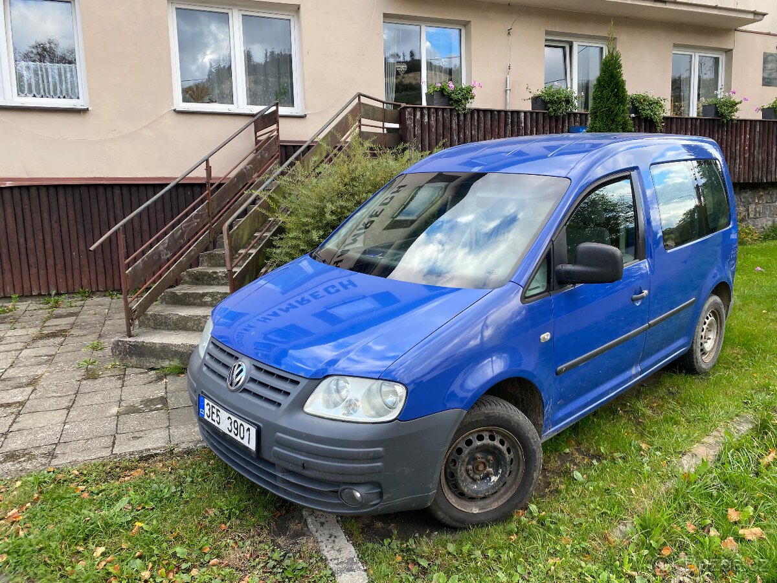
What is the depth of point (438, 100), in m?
9.078
